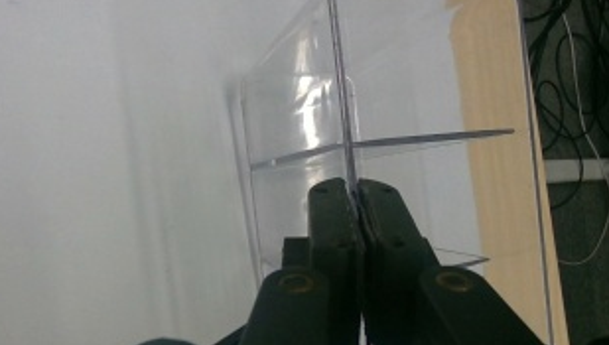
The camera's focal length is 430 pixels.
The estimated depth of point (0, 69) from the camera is 16.6cm.
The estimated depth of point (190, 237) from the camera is 18.8cm.
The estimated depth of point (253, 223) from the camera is 20.1cm.
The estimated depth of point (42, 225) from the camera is 16.5cm.
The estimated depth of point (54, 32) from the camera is 17.5cm.
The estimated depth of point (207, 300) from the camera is 18.8cm.
